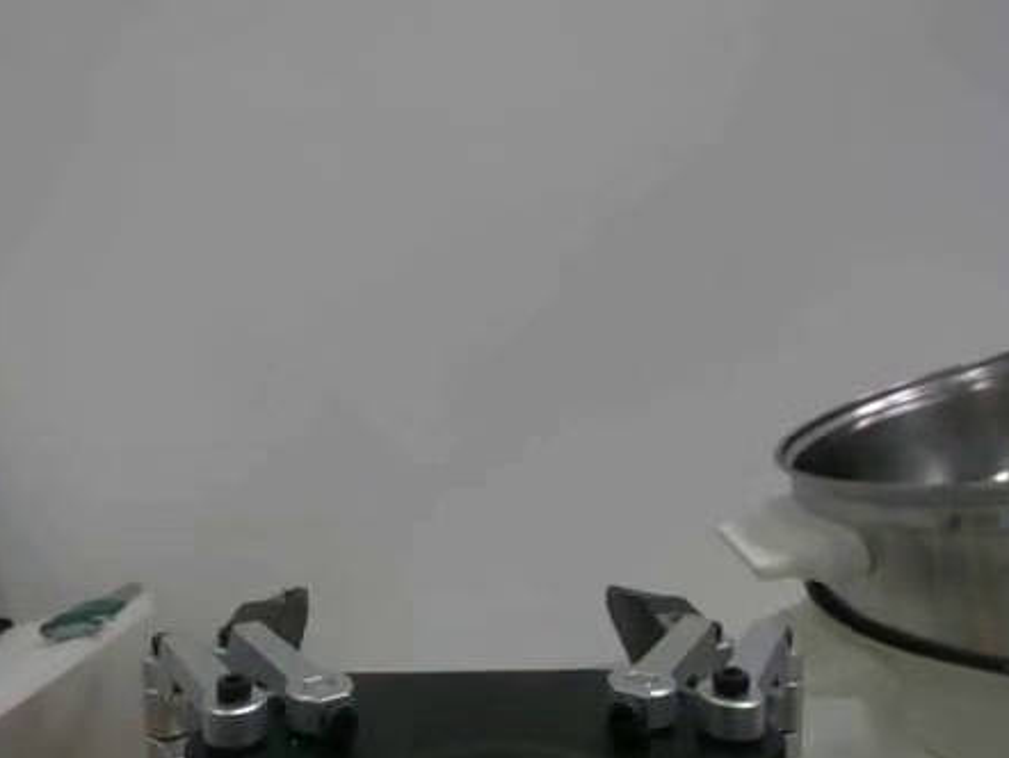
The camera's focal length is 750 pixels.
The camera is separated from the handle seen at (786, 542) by 34.2 cm.
